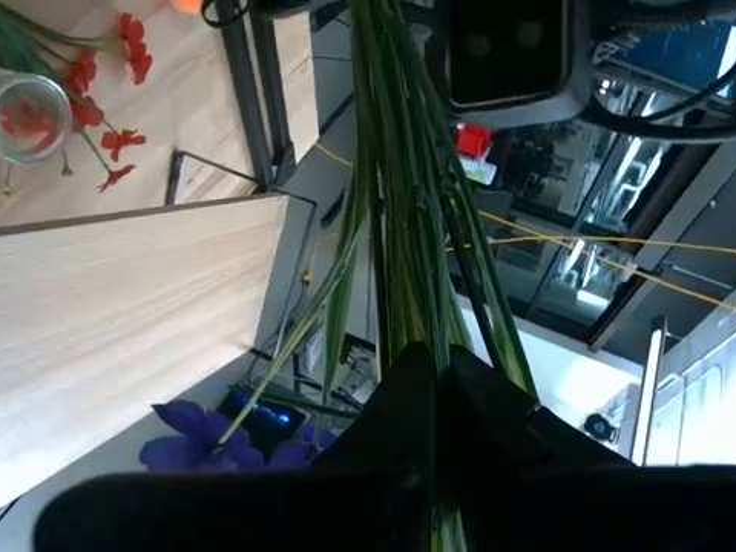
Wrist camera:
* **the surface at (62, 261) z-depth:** 12.1 inches
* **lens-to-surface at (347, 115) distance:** 121.2 inches
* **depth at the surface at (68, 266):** 12.3 inches
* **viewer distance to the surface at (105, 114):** 18.5 inches
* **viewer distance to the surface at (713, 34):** 35.7 inches
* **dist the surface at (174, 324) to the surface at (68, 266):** 5.5 inches
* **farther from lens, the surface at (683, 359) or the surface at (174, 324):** the surface at (683, 359)
